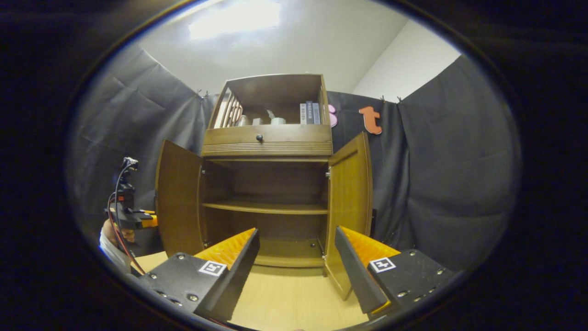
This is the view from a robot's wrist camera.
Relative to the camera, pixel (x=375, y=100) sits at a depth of one hundred seventeen centimetres.
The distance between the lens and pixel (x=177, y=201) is thirty-eight centimetres.
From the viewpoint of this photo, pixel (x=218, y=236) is sixty-two centimetres away.
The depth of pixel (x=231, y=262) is eight centimetres.
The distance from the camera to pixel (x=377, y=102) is one hundred seventeen centimetres.
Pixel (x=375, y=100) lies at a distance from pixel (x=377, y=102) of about three centimetres.
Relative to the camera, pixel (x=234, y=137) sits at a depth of fifty-eight centimetres.
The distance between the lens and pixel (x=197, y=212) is fifty centimetres.
